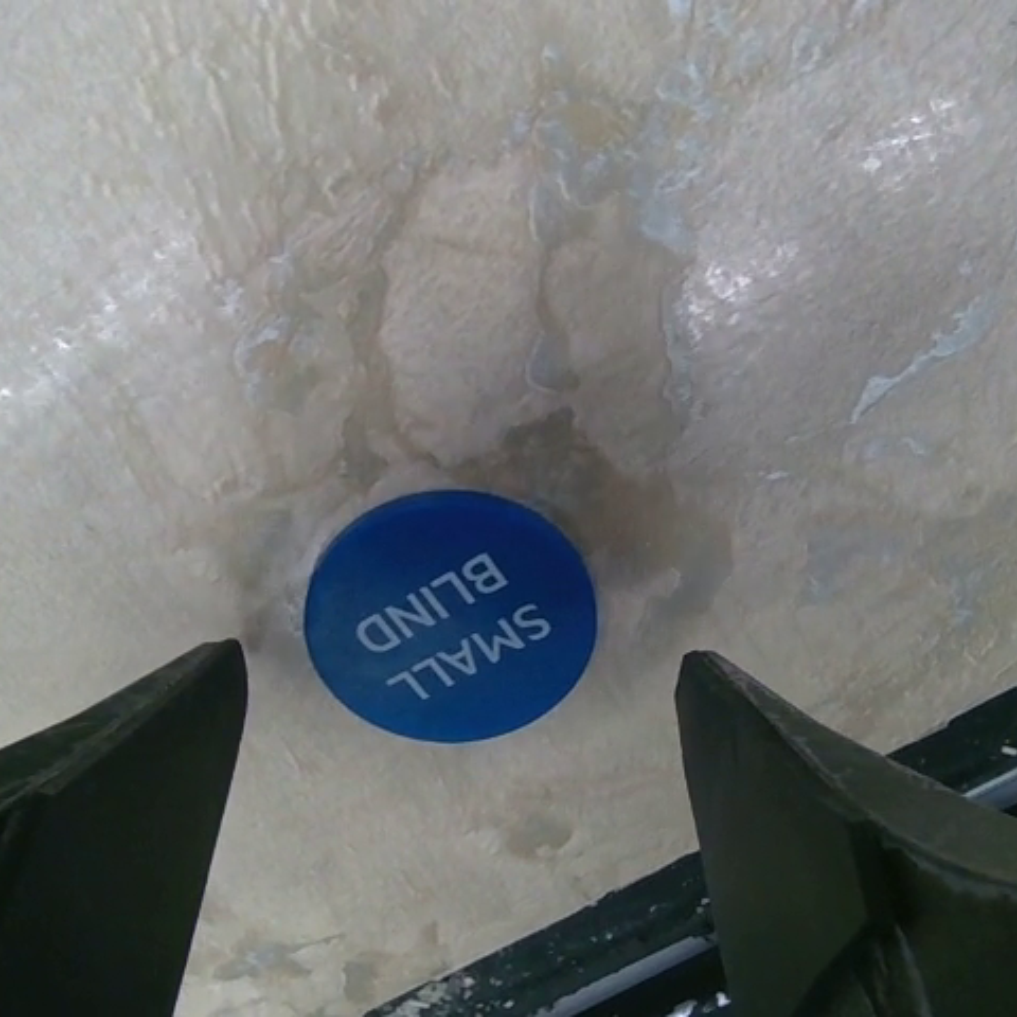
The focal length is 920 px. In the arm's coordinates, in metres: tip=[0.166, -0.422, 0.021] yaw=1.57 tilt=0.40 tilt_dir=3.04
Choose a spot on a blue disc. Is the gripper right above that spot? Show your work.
Blue disc: pixel (452, 619)
Spot straight below the gripper: (459, 642)
Gap right in the picture ≈ -0.001 m
Gap up in the picture ≈ 0.005 m
Picture right, in the arm's axes = (cos(yaw), sin(yaw)) = (cos(1.57), sin(1.57)) = (0.001, 1.000)
Picture up, in the arm's axes = (-sin(yaw), cos(yaw)) = (-1.000, 0.001)
Move = gap right × picture right + gap up × picture up = -0.001 × (0.001, 1.000) + 0.005 × (-1.000, 0.001) = (-0.005, -0.001) m
New position = tip + move = (0.166, -0.422) + (-0.005, -0.001) = (0.161, -0.423) m
Distance to move = √((-0.005)² + (-0.001)²) = 0.005 m
Lined up (within 0.02 m)? 0.005 < 0.02, so yes
